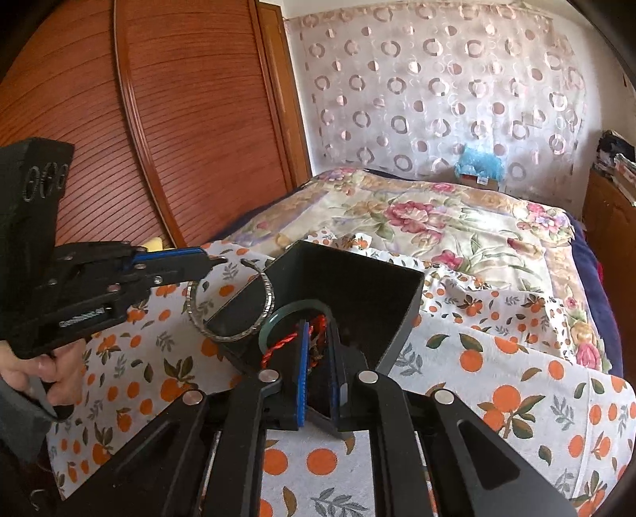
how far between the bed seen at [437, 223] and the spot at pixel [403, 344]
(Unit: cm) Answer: 80.9cm or so.
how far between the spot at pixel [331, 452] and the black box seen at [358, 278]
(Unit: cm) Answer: 14.3cm or so.
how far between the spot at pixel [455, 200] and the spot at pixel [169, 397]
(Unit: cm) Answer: 118.5cm or so.
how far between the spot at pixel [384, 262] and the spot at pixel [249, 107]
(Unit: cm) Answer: 109.9cm or so.
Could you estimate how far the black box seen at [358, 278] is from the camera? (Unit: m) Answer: About 0.211m.
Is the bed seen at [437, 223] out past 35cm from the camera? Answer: Yes
